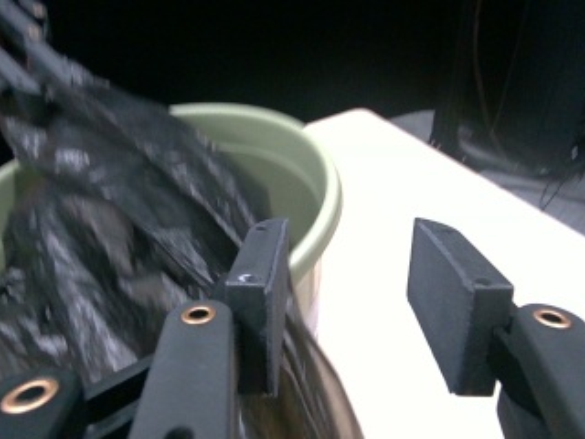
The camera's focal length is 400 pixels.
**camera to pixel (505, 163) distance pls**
Its depth is about 64.9 inches.

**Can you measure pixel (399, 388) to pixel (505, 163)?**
They're about 63.2 inches apart.

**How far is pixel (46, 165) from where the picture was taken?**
Estimated at 8.2 inches.

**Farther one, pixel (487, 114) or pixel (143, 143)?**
Pixel (487, 114) is deeper.

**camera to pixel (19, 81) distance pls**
Roughly 8.9 inches from the viewpoint.

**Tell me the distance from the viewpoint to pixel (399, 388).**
Roughly 12.7 inches.

